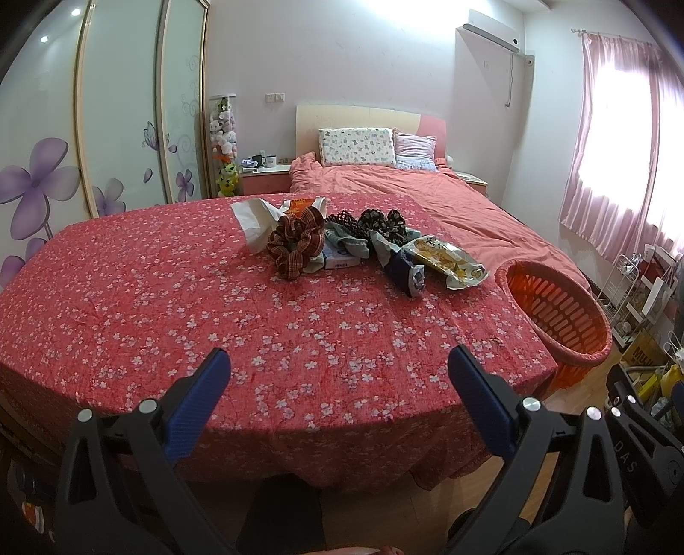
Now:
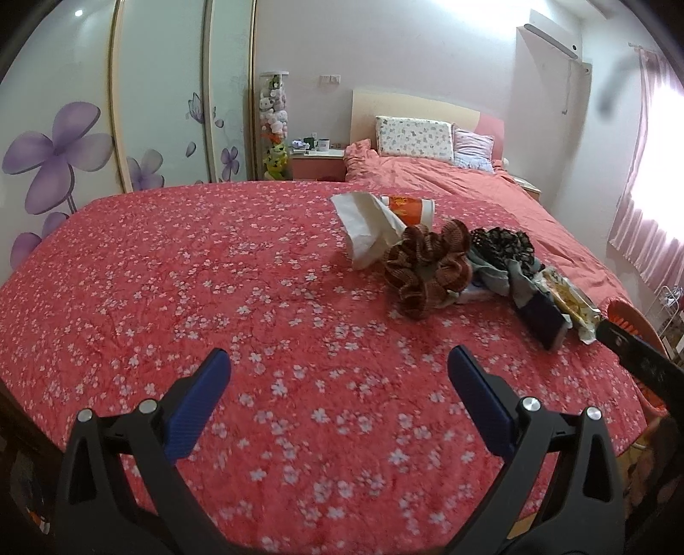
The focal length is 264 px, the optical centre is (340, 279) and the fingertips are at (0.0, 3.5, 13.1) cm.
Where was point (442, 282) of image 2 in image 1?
[300, 250]
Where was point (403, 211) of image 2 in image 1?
[297, 209]
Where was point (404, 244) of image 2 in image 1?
[277, 229]
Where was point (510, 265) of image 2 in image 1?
[371, 235]
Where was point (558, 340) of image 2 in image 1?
[410, 287]
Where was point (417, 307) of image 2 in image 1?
[285, 270]
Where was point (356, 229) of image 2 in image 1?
[249, 224]
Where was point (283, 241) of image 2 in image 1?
[209, 242]
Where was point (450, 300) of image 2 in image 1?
[316, 265]
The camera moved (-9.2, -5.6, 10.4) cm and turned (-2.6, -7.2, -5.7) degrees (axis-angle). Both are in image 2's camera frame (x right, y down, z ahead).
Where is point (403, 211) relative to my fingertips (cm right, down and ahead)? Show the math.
Same point in image 1: (297, 209)
Lens distortion: too large to triangulate
Depth ≈ 34.9 cm
Right of the camera ≈ 8.7 cm
Down from the camera ≈ -9.5 cm
Offset = (right, down, depth) - fingertips = (8.7, -9.5, 34.9) - (0.0, 3.5, 13.1) = (8.7, -13.0, 21.8) cm
If I closed now, would that point be between the fingertips? no
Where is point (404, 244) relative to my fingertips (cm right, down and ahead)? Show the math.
Same point in image 1: (277, 229)
Lens distortion: small
With the camera's turn undone = (277, 229) rotated by (2.6, 7.2, 5.7) degrees = (316, 213)
Shift in x = 316 - 404 = -88 px
Pixels from centre = 316 - 340 = -24 px
Depth = (focal length · move right - pixels from centre · move ahead) / shift = (264 · (-9.2) - (-24) · 10.4) / (-88) = (-2428.8 - (-249.6)) / (-88) = -2179.2 / (-88) = 24.8 cm
Right of the camera ≈ 6.2 cm
Down from the camera ≈ -3.4 cm
Offset = (right, down, depth) - fingertips = (6.2, -3.4, 24.8) - (0.0, 3.5, 13.1) = (6.2, -6.9, 11.7) cm
If I closed now, would that point be between the fingertips? no
